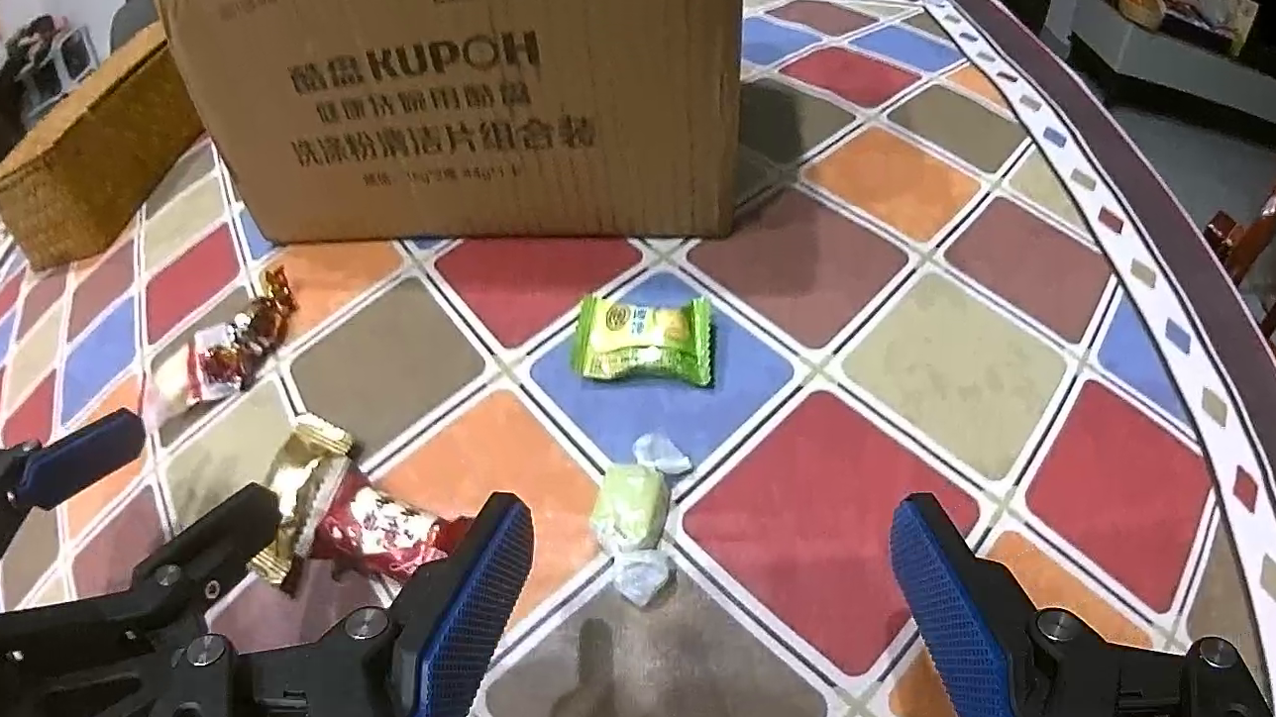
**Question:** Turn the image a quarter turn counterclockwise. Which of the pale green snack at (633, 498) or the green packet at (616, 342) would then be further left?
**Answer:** The green packet

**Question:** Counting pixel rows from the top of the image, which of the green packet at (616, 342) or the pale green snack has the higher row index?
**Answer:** The pale green snack

